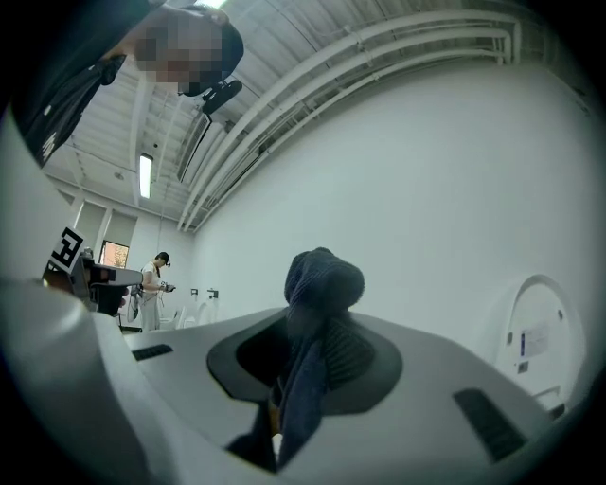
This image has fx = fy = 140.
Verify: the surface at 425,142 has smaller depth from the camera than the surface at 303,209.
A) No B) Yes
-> B) Yes
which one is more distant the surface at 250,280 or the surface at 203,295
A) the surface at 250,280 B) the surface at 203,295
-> B) the surface at 203,295
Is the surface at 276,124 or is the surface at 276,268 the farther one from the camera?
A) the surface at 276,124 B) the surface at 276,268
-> A) the surface at 276,124
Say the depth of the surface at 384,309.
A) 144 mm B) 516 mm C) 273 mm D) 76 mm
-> B) 516 mm
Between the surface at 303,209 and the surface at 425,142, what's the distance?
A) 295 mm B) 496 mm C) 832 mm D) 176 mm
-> C) 832 mm
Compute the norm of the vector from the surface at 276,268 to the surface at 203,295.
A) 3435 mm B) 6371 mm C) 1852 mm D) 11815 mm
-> C) 1852 mm
